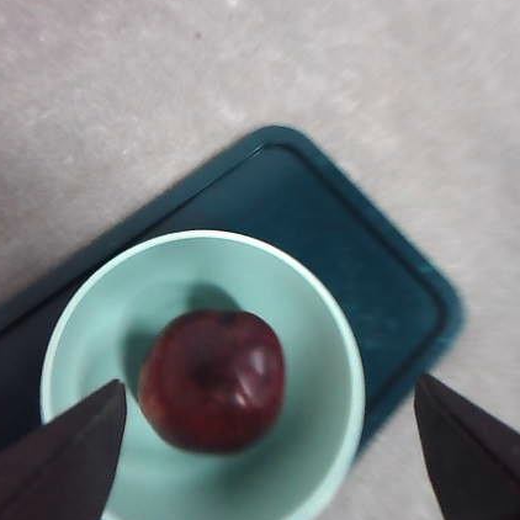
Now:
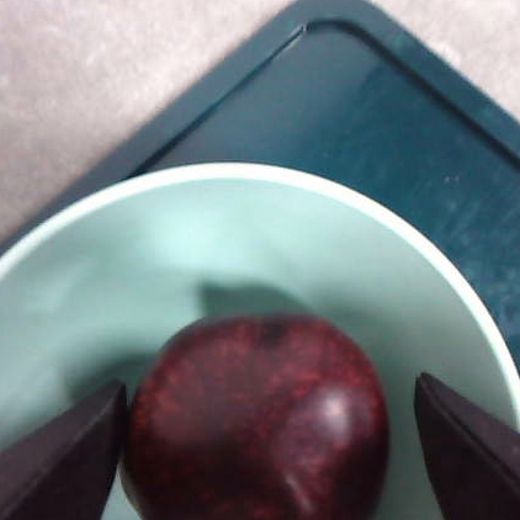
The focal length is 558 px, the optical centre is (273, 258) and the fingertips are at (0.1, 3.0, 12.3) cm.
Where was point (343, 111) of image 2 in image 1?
[283, 200]
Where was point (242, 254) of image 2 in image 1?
[217, 280]
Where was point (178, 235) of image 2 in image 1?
[183, 266]
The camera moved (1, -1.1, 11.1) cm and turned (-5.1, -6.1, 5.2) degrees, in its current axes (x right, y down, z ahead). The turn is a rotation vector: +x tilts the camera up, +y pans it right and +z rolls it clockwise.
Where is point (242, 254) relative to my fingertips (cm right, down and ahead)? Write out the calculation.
In image 1: (217, 280)
Lens distortion: small
With the camera's turn undone = (217, 280) rotated by (5.1, 6.1, -5.2) degrees = (277, 233)
Disparity in x = 277 − 242 = 35 px
Pixels from centre = 277 − 273 = 4 px
Depth = (focal length × move right − pixels from centre × move ahead) ÷ disparity = (558 × 1 − 4 × 11.1) ÷ 35 = (558 − 44.4) ÷ 35 = 513.6 ÷ 35 = 14.7 cm
Right of the camera = (x − centre x) × depth ÷ focal length = (242 − 273) × 14.7 ÷ 558 = -0.8 cm
Down from the camera = (y − centre y) × depth ÷ focal length = (254 − 258) × 14.7 ÷ 558 = -0.1 cm
From the fingertips = (right, down, depth) − fingertips = (-0.8, -0.1, 14.7) − (0.1, 3.0, 12.3) = (-0.9, -3.1, 2.4) cm
Between the fingers? no
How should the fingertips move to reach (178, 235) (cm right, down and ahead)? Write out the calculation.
In image 1: (183, 266)
Lens distortion: small
With the camera's turn undone = (183, 266) rotated by (5.1, 6.1, -5.2) degrees = (242, 222)
Disparity in x = 242 − 178 = 64 px
Pixels from centre = 242 − 273 = -31 px
Depth = (focal length × move right − pixels from centre × move ahead) ÷ disparity = (558 × 1 − (-31) × 11.1) ÷ 64 = (558 − (-344.1)) ÷ 64 = 902.1 ÷ 64 = 14.1 cm
Right of the camera = (x − centre x) × depth ÷ focal length = (178 − 273) × 14.1 ÷ 558 = -2.4 cm
Down from the camera = (y − centre y) × depth ÷ focal length = (235 − 258) × 14.1 ÷ 558 = -0.6 cm
From the fingertips = (right, down, depth) − fingertips = (-2.4, -0.6, 14.1) − (0.1, 3.0, 12.3) = (-2.5, -3.6, 1.8) cm
Between the fingers? no
